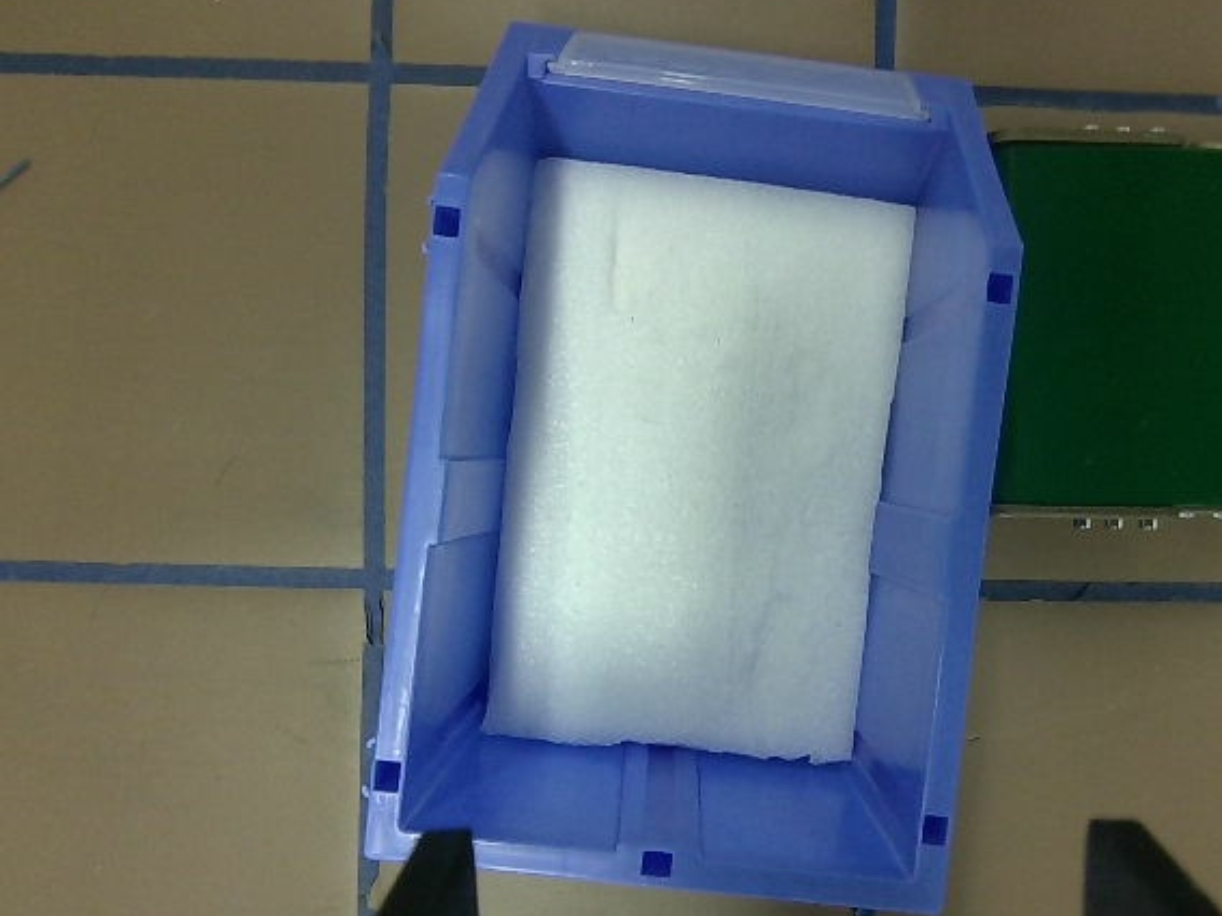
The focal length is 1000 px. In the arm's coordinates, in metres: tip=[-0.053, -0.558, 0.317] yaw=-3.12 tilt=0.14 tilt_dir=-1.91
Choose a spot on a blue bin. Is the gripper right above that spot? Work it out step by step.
Blue bin: at (854, 833)
Where the gripper would land: (697, 635)
Gap right in the image ≈ 0.055 m
Gap up in the image ≈ -0.070 m
Image right, in the arm's axes = (cos(yaw), sin(yaw)) = (cos(-3.12), sin(-3.12)) = (-1.000, -0.022)
Image up, in the arm's axes = (-sin(yaw), cos(yaw)) = (0.022, -1.000)
Move = gap right × image right + gap up × image up = 0.055 × (-1.000, -0.022) + (-0.070) × (0.022, -1.000) = (-0.057, 0.069) m
New position = tip + move = (-0.053, -0.558) + (-0.057, 0.069) = (-0.110, -0.489) m
Distance to move = √((-0.057)² + 0.069²) = 0.089 m
Lined up (within 0.02 m)? 0.089 ≥ 0.02, so no
